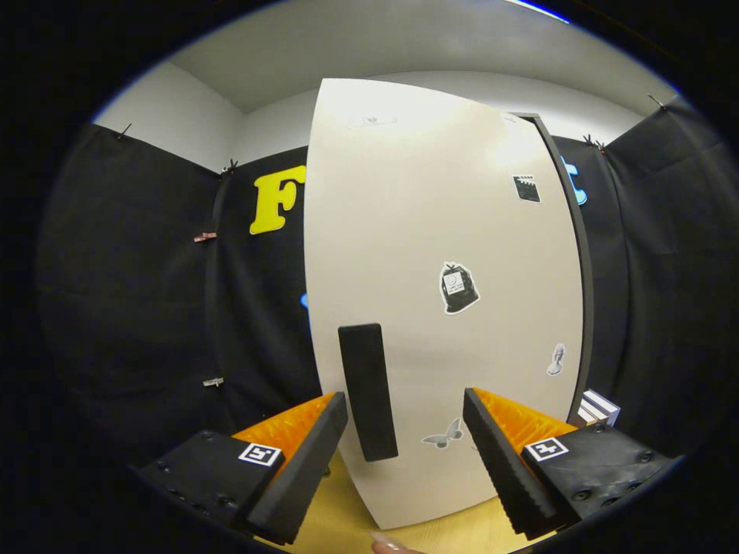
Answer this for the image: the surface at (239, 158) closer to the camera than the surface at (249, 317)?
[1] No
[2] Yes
1
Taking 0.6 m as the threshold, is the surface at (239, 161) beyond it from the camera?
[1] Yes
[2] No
1
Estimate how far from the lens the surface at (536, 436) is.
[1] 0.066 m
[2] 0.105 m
1
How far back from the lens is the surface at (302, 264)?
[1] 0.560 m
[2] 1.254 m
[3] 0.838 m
3
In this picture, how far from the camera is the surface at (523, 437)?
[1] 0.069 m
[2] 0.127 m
1
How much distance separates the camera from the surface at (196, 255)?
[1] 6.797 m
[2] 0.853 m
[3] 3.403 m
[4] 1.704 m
2
